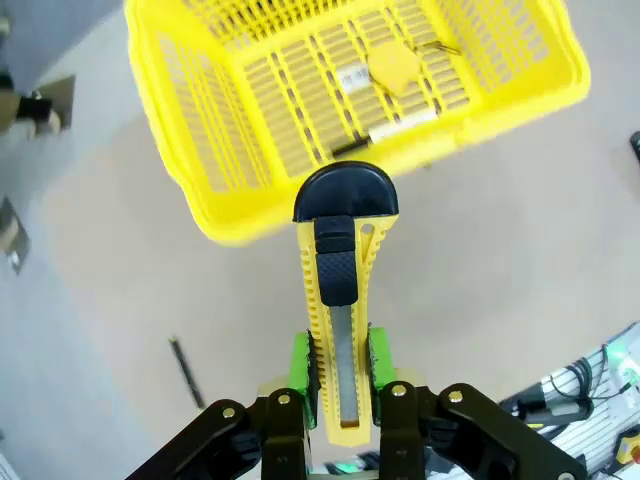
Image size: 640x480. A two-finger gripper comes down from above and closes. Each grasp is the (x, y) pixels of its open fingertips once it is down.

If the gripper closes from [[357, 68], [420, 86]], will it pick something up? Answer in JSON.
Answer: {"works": true}

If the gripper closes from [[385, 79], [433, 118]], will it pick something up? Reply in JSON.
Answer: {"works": false, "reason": "finger_hits_object"}

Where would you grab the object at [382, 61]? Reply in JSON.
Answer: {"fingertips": [[367, 48], [417, 89]]}

